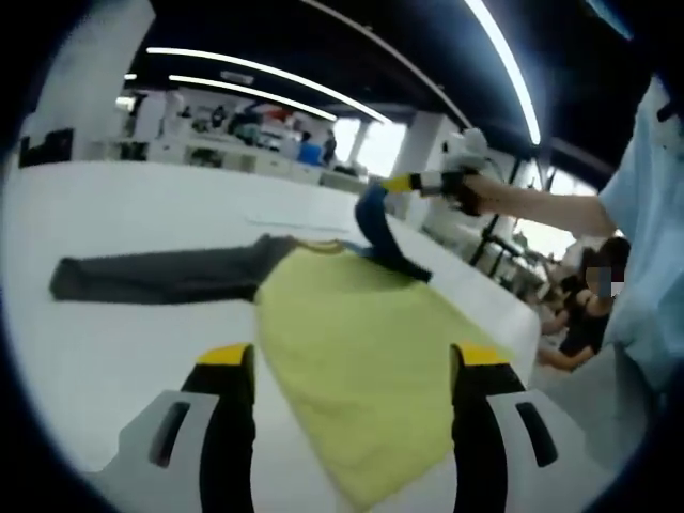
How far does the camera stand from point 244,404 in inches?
2.62

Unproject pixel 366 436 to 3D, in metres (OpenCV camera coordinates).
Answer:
(0.013, 0.154, 0.143)

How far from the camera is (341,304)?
31.0cm

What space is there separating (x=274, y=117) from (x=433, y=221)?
4.756m

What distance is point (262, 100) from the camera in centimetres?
470.9

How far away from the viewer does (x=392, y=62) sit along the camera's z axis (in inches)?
105.04

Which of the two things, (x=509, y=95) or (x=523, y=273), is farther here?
(x=509, y=95)

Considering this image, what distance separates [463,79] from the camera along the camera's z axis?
2374 mm

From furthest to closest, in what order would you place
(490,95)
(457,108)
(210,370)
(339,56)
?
1. (457,108)
2. (339,56)
3. (490,95)
4. (210,370)

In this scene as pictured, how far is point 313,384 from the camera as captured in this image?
180 millimetres

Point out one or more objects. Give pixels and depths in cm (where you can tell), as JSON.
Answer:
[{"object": "pale strip", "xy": [289, 224], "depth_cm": 52.5}, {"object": "blue sleeve", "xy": [379, 235]}, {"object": "white table", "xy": [139, 203]}]

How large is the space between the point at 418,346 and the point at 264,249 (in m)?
0.286

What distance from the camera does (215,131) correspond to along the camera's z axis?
174.77 inches

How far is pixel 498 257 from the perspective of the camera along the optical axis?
5.709ft

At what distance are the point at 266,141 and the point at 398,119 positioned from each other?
10.720 feet

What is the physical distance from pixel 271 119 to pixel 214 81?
6.883 feet

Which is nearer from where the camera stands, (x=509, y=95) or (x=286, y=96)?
(x=509, y=95)

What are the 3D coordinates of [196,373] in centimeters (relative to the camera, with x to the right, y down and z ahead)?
(-6.6, 5.2, 7.0)
